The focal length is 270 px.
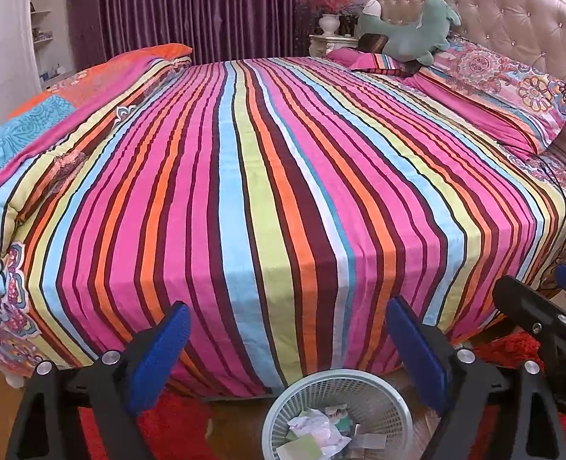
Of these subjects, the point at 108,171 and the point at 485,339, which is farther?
the point at 485,339

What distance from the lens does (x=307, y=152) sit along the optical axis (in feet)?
1.394

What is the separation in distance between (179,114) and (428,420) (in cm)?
103.1

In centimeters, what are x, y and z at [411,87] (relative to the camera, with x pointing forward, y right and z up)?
(89.2, 53.0, 59.3)

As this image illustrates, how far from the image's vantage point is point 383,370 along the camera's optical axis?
0.464 metres

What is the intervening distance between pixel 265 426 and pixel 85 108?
2.727 ft

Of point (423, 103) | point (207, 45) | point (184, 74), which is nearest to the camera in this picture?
point (423, 103)

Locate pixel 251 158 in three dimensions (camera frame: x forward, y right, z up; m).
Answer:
(0.409, -0.050, 0.113)

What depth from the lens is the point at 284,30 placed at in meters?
2.302

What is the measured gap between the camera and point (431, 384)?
6.2cm

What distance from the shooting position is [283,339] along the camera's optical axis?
32.0cm

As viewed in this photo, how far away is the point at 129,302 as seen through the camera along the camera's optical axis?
258 mm

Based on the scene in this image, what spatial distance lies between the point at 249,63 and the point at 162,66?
57.6 cm

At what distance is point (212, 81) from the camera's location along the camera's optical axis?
87.5 centimetres

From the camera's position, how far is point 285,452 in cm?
33.5

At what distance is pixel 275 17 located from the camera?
217.8cm

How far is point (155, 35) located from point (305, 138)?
286.4cm

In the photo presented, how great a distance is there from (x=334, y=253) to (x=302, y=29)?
8.717ft

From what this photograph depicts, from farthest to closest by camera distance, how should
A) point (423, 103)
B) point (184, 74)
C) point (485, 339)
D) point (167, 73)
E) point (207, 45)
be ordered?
point (207, 45)
point (184, 74)
point (167, 73)
point (423, 103)
point (485, 339)

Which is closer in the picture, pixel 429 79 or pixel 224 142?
pixel 224 142

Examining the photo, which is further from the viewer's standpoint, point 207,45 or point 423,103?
point 207,45

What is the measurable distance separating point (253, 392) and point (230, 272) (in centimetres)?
31.5

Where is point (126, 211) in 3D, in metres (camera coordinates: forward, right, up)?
(0.323, -0.218, 0.026)
